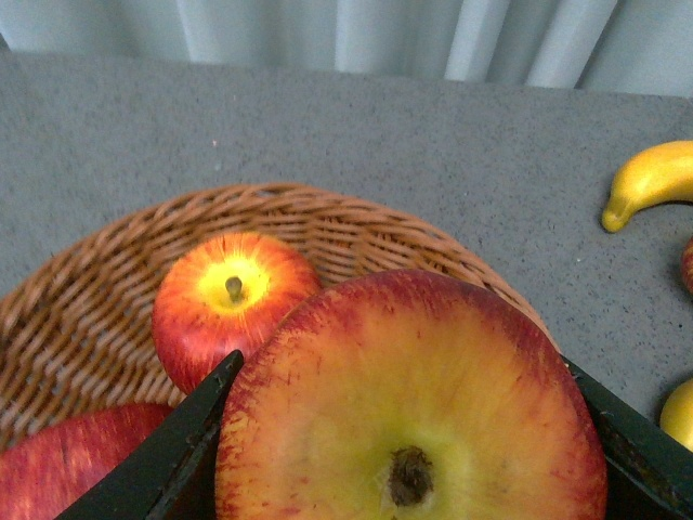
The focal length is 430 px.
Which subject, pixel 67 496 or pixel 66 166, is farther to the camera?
pixel 66 166

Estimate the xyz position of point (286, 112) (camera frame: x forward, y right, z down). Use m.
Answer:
(0.360, -0.050, -0.128)

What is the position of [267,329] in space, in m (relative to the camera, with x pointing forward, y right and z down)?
(0.148, -0.027, 0.022)

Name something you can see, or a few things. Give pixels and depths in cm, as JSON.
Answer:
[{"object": "held apple", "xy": [413, 402], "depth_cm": 6.6}]

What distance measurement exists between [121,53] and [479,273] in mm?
426

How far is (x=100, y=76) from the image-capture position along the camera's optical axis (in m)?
0.38

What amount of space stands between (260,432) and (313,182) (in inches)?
10.18

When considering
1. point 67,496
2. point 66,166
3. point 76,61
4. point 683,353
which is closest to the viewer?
point 67,496

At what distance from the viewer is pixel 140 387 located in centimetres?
20.5

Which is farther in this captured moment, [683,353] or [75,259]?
[683,353]

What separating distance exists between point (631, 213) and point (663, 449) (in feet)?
0.90

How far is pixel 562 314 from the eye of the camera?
0.26 metres

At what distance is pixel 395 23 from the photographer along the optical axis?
0.38 meters

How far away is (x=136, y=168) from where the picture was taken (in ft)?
1.01

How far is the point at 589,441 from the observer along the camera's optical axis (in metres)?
0.07

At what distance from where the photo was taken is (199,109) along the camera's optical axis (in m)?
0.35

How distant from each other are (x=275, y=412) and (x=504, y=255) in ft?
0.80

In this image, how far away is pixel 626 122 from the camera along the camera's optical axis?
0.38 meters
